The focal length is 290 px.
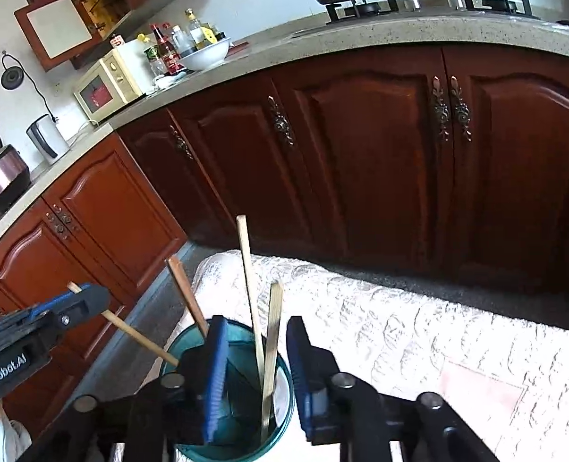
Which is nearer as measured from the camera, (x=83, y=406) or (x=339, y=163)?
(x=83, y=406)

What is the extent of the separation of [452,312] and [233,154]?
0.792 meters

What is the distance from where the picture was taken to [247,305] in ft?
1.242

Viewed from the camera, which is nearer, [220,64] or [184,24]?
[220,64]

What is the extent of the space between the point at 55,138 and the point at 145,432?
4.678 feet

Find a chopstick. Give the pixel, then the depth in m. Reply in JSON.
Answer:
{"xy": [271, 342], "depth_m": 0.137}

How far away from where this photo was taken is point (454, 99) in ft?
1.590

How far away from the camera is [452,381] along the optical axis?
0.230 meters

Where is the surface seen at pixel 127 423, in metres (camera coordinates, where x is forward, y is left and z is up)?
(0.062, 0.044, -0.056)

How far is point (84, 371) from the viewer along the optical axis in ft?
3.237

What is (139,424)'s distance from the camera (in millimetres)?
57

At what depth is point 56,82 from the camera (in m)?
1.145

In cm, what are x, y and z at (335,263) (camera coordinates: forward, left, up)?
(106.9, -18.9, -11.9)

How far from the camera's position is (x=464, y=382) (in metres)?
0.222

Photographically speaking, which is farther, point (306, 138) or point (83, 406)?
point (306, 138)

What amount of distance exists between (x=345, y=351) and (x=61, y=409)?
140.2cm

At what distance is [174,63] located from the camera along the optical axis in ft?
3.371

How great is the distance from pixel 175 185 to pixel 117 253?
1.310ft
